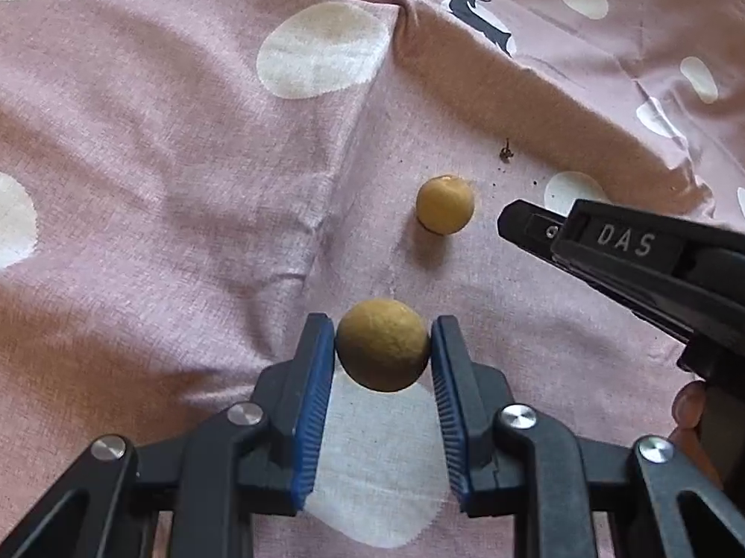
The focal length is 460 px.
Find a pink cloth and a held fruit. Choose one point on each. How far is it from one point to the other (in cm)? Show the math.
Pink cloth: at (148, 145), depth ≈ 17.3 cm
Held fruit: at (383, 344), depth ≈ 11.5 cm
Offset across the image ≈ 11.8 cm
Depth offset = 17.3 − 11.5 = 5.8 cm
Total distance = √(offset across the image² + depth offset²) = √(11.8² + 5.8²) = 13.1 cm
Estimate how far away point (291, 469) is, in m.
0.070
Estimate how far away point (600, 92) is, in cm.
36.5
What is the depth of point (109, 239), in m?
0.147
